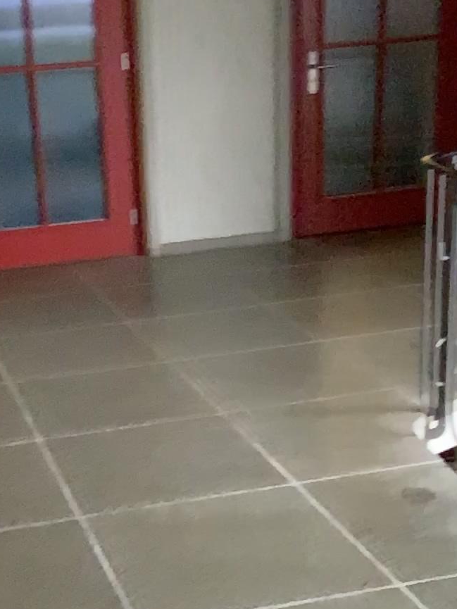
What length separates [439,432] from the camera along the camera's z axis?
364cm

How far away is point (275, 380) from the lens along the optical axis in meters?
4.42

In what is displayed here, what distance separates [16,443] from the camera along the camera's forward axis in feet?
12.6

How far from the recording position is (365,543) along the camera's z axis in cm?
310

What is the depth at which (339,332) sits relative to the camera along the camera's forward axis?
5.03 meters

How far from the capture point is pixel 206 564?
2.98 m

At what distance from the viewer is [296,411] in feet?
13.4
